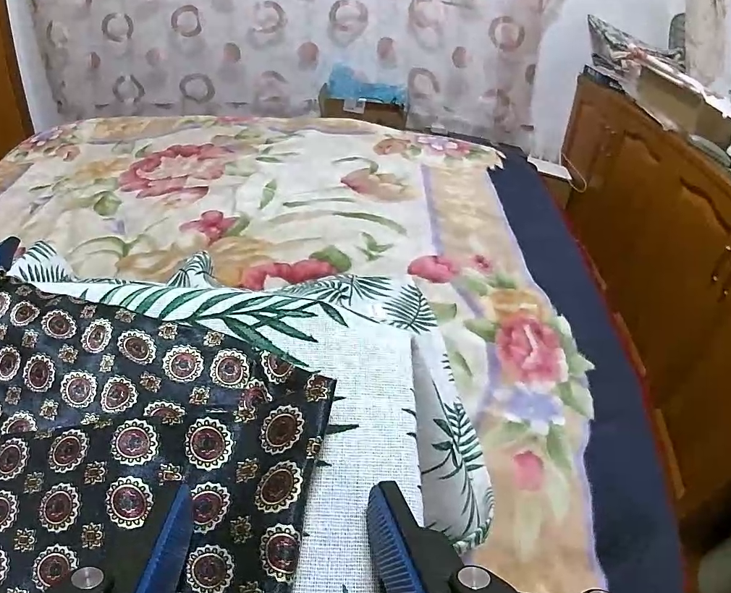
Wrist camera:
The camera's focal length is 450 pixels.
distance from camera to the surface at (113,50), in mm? 1506 mm
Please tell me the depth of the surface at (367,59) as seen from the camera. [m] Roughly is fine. 1.59 m
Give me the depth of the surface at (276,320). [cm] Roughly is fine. 18 cm
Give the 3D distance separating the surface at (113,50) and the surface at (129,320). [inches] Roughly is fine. 77 in
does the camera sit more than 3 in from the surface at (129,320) yep
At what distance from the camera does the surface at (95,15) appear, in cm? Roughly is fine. 140 cm
